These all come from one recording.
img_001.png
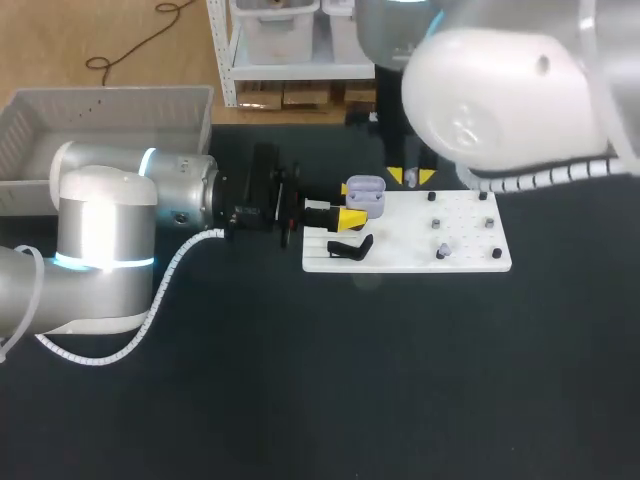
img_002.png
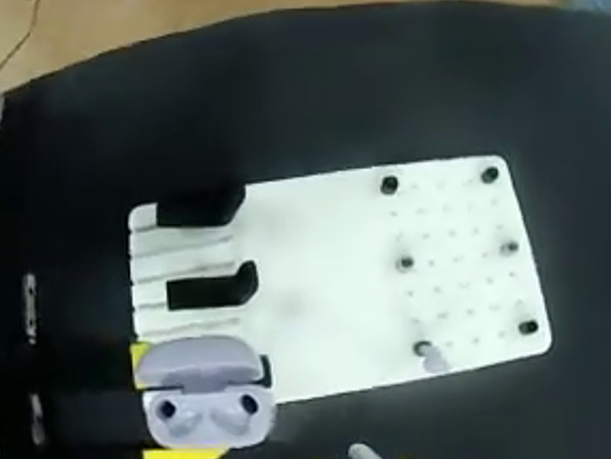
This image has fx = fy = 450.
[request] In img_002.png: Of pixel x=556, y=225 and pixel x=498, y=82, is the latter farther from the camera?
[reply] yes
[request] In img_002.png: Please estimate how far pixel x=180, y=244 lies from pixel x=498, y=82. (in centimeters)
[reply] 29.9 centimetres
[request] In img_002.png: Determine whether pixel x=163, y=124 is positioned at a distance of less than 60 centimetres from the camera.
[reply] yes
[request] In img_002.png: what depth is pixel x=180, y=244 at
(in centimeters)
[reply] 32.3 centimetres
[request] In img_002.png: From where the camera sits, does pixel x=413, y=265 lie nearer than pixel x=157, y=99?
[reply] yes
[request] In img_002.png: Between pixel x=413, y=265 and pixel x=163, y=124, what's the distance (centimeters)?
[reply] 23.7 centimetres
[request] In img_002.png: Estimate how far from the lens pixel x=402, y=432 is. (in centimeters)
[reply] 27.6 centimetres
